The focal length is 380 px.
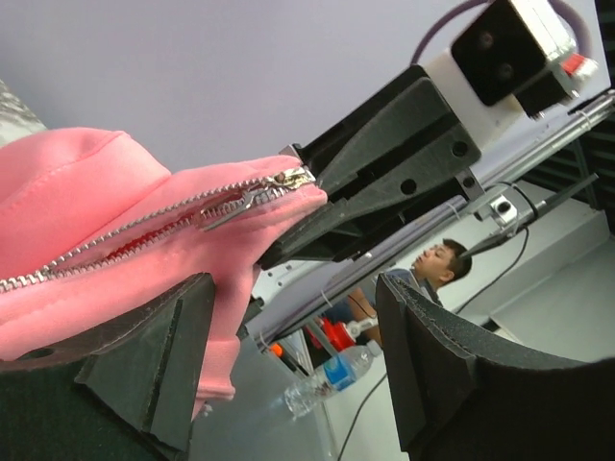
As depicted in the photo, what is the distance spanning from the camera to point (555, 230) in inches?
125.02

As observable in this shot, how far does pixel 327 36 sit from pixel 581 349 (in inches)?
117.92

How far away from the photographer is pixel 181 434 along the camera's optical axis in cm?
11.0

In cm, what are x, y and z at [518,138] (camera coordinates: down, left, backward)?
(-19.7, -42.5, -76.4)

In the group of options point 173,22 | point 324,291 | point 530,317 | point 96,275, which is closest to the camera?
point 96,275

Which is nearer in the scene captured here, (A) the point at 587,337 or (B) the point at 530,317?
(A) the point at 587,337

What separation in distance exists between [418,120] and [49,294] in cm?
17.2

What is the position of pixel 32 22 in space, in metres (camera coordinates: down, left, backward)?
(-0.328, 0.429, -0.575)

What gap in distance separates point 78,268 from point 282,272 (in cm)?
37.5

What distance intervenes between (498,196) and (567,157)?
293.3 cm

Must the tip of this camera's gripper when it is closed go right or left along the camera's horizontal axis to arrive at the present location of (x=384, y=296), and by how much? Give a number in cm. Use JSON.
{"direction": "right", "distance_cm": 3.2}

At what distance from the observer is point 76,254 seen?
0.129 m

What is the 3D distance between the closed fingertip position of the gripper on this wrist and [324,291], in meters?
0.683

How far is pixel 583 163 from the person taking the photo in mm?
2993

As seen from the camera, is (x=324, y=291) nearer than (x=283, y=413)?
No

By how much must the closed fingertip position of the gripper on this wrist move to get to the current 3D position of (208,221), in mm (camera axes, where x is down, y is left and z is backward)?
(-24, 32, 8)

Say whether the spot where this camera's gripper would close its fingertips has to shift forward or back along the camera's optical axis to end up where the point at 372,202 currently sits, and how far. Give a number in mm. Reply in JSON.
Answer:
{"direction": "forward", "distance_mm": 27}

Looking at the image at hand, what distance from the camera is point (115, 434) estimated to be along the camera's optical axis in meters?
0.074

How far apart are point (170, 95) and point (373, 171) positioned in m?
0.569

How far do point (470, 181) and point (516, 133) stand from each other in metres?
0.667

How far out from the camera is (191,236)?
14.1 cm

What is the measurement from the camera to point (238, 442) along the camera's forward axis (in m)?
0.531

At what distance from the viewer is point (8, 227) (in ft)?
0.419

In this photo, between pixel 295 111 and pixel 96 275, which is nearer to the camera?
pixel 96 275

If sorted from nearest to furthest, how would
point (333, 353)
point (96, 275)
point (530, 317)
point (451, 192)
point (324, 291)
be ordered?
point (96, 275), point (451, 192), point (324, 291), point (333, 353), point (530, 317)

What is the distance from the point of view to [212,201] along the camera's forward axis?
0.140m

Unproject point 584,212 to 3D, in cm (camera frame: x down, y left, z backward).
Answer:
(-19.3, -234.8, -319.0)
